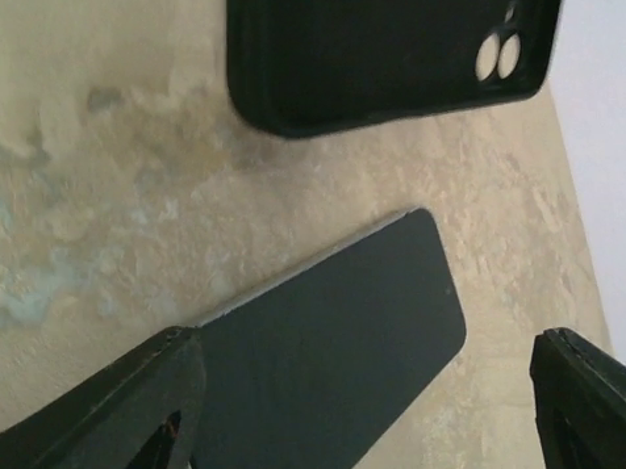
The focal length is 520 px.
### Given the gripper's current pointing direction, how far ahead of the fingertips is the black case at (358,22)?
roughly 7 centimetres

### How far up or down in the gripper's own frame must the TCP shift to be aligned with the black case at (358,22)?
5 centimetres up

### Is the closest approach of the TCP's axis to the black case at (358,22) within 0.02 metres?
no

